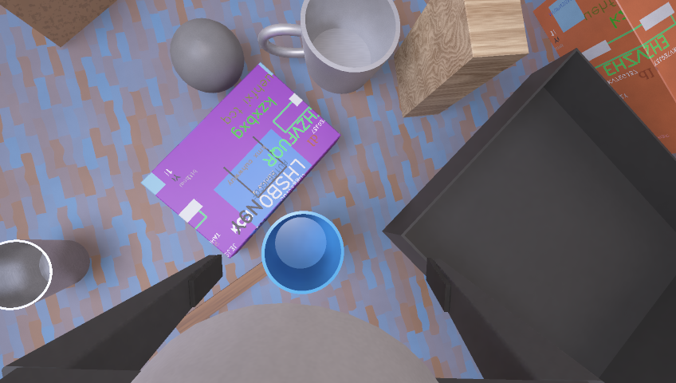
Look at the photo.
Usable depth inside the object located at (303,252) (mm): 80
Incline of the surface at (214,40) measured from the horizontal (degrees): 23
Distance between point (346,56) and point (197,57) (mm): 158
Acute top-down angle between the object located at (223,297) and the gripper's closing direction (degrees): 36
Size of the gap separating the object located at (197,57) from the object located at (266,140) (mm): 7
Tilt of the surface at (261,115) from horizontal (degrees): 0
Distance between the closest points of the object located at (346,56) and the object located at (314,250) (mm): 129
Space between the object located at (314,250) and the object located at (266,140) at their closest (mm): 11
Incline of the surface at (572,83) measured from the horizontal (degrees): 90
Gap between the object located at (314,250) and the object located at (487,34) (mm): 149
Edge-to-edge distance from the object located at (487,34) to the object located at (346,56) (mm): 18
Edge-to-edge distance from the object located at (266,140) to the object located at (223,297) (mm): 22
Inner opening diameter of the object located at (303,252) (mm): 62
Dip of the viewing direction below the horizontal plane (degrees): 81
